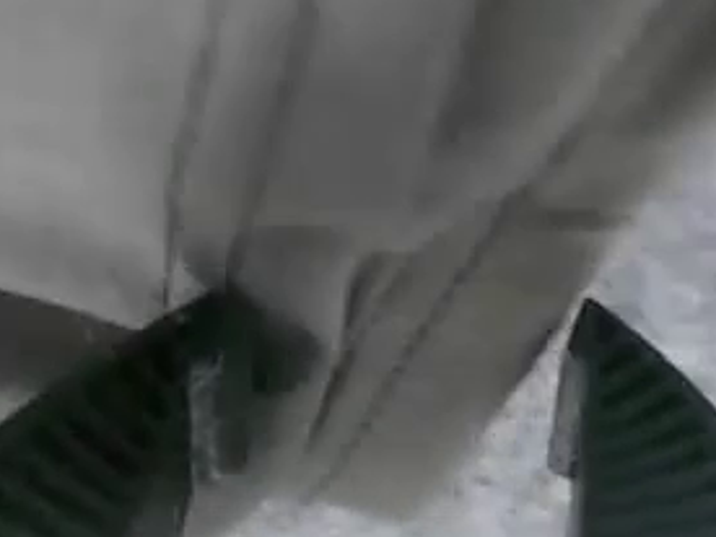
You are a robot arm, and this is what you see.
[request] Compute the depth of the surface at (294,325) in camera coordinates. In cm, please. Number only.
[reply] 12.9
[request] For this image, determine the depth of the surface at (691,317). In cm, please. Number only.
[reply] 13.0
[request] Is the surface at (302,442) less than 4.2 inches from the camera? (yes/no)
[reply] no
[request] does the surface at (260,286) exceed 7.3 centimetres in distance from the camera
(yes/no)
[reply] yes
